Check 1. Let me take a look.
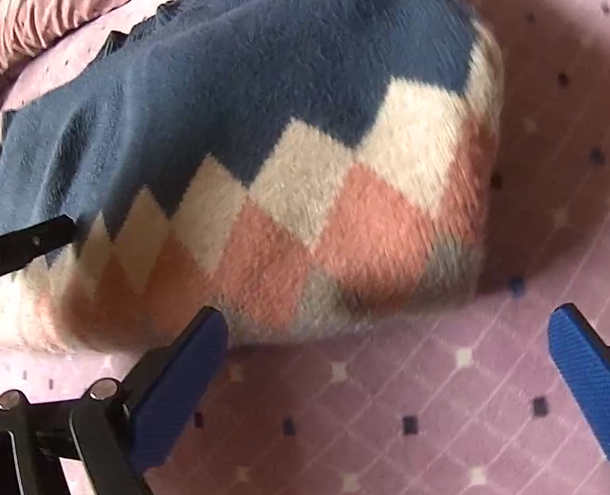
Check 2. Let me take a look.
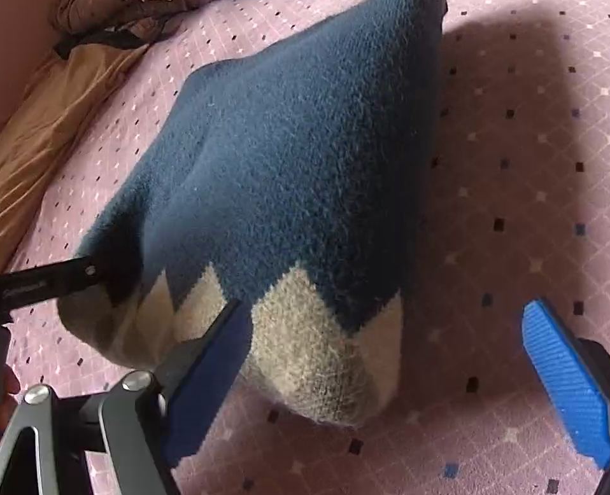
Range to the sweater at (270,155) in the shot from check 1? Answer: 0.152 m
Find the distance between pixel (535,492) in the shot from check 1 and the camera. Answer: 0.109 m
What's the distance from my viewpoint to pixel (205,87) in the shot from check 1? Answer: 0.180 m
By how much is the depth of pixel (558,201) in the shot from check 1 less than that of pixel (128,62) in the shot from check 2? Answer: 0.495 m
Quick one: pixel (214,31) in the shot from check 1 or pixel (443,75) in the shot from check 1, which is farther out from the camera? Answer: Pixel (214,31) in the shot from check 1
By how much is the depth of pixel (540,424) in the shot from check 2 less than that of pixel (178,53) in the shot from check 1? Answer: 0.054 m
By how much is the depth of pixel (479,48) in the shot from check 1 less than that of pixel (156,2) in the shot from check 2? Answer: 0.545 m
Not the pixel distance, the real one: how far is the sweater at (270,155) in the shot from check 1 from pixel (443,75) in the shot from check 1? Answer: 0.073 m
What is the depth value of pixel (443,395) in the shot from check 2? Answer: 0.177 m
